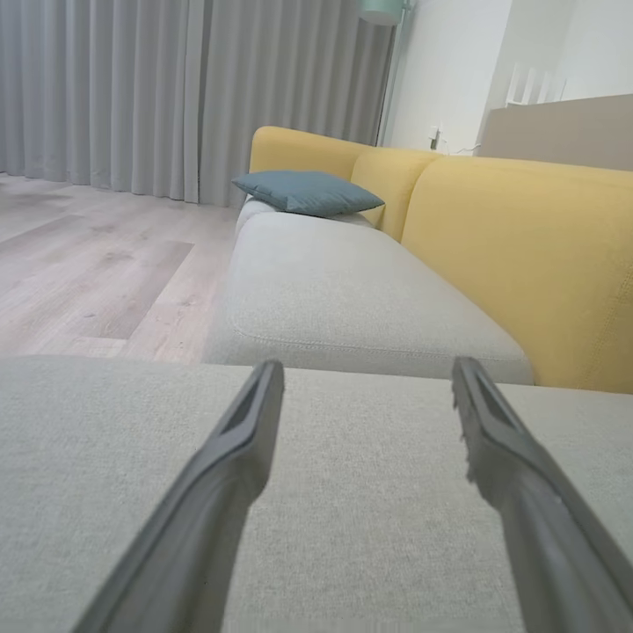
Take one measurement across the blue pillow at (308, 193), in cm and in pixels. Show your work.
Physical span ≈ 55.1 cm
Endpoints: (245, 191), (376, 196)
Span in the image = sqrt((376 - 245)^2 + (196 - 191)^2) = 131 px
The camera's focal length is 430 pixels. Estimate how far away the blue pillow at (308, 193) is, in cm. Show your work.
Distance = focal length * physical span / span in the image = 430 * 55.1 / 131 = 180.9 cm
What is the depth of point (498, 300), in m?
0.980
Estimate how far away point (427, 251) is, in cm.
141.8
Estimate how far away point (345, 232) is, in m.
1.398
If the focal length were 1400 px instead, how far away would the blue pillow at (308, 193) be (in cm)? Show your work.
Distance = focal length * physical span / span in the image = 1400 * 55.1 / 131 = 588.9 cm
